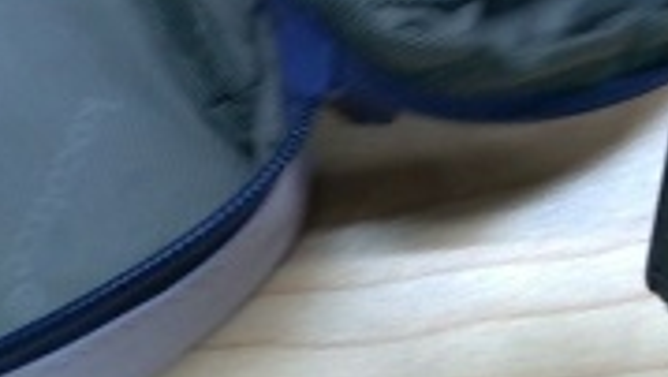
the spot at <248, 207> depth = 112 millimetres
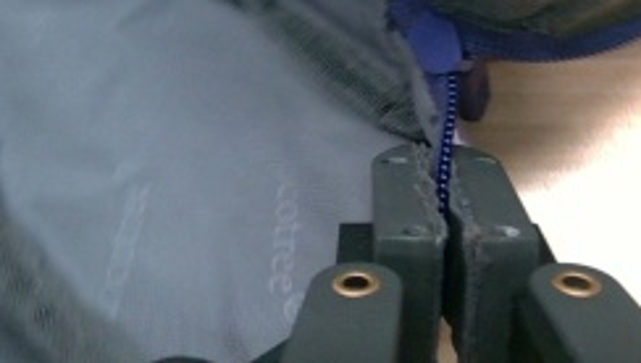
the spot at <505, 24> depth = 91 millimetres
